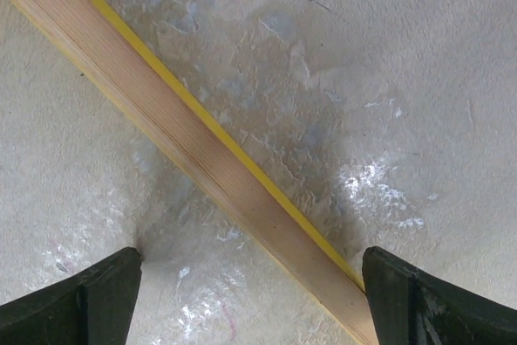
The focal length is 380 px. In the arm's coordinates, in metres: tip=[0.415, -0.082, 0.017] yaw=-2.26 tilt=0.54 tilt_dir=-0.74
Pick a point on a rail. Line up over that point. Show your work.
Rail: pixel (220, 166)
Going straight down, the gripper lands at: (251, 248)
Offset right in the image ≈ -0.011 m
Offset up in the image ≈ 0.037 m
Image right, in the arm's axes = (cos(yaw), sin(yaw)) = (cos(-2.26), sin(-2.26)) = (-0.636, -0.772)
Image up, in the arm's axes = (-sin(yaw), cos(yaw)) = (0.772, -0.636)
Move = offset right × image right + offset up × image up = -0.011 × (-0.636, -0.772) + 0.037 × (0.772, -0.636) = (0.036, -0.015) m
Target = tip + move = (0.415, -0.082) + (0.036, -0.015) = (0.451, -0.097) m
Length of the move = √(0.036² + (-0.015)²) = 0.039 m
Lined up already (within 0.02 m)? 0.039 ≥ 0.02, so no
